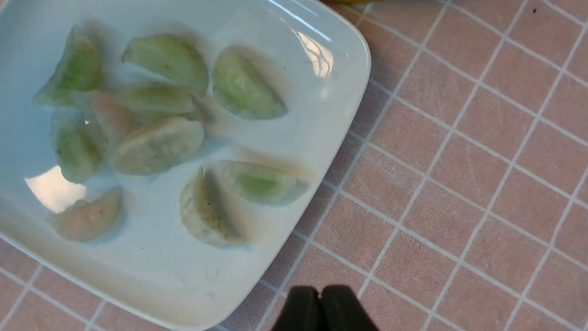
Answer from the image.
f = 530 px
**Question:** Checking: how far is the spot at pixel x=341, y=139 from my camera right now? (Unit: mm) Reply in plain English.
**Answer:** The distance between the lens and the spot at pixel x=341, y=139 is 349 millimetres.

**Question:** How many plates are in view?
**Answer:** There is one plate.

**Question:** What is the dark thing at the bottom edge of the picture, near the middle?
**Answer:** the tip of the gripper

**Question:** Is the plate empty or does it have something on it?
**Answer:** It has several pale green pieces that look like food on it.

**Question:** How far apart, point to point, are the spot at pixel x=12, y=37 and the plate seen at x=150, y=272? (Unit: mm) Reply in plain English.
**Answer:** The estimated distance from the plate seen at x=150, y=272 to the spot at pixel x=12, y=37 is 186 millimetres.

